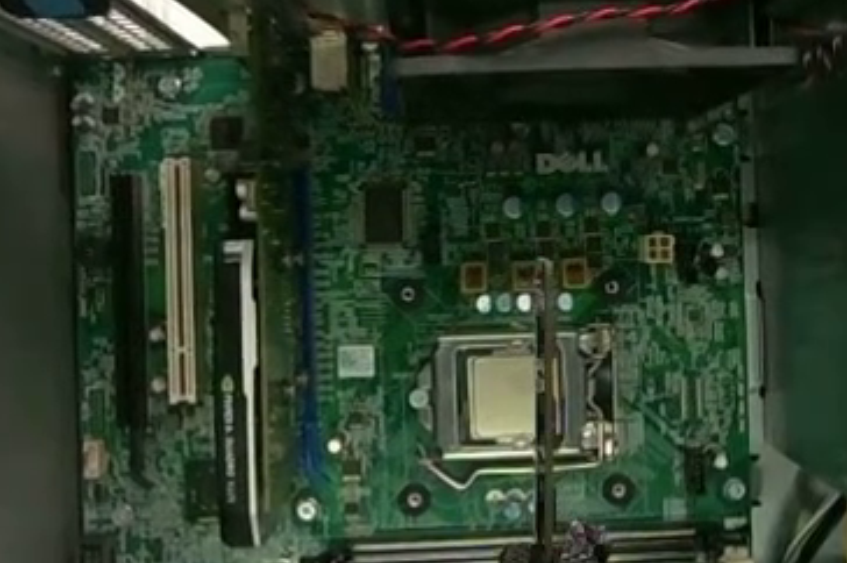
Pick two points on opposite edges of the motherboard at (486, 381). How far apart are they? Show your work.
True size ≈ 24.2 cm
Edge pixels: (81, 387), (745, 378)
Size in pixels = √((745 - 81)² + (387 - 378)²) = 664 px
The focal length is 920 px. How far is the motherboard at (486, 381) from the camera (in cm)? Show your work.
Depth = focal length · true size / size in pixels = 920 · 24.2 / 664 = 33.5 cm
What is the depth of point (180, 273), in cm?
32.1
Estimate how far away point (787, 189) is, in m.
0.319
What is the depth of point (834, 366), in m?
0.286
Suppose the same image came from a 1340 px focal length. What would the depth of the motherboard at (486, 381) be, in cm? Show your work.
Depth = focal length · true size / size in pixels = 1340 · 24.2 / 664 = 48.8 cm
